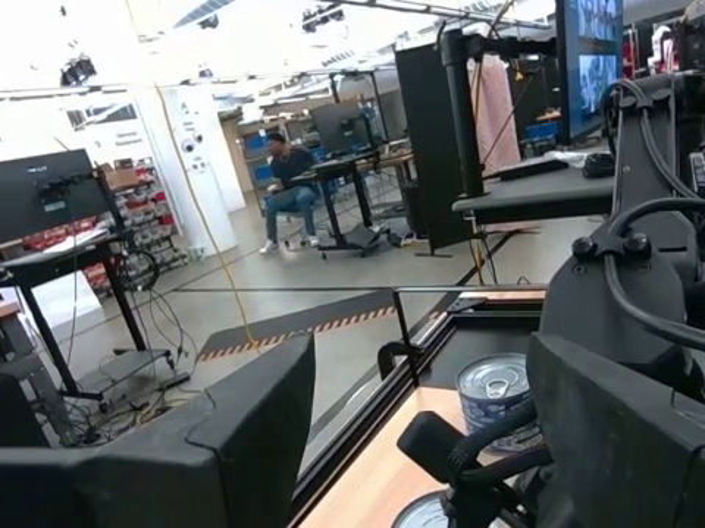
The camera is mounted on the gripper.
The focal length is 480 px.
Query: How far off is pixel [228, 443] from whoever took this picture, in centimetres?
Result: 6.0 centimetres.
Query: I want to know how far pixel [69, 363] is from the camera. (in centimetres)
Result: 351.4 centimetres.
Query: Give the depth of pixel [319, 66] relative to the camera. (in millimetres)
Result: 5563 millimetres.
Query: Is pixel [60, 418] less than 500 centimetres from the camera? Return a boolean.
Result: True
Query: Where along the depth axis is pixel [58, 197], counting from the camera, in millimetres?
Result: 2870 millimetres.
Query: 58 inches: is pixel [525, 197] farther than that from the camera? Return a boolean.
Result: False
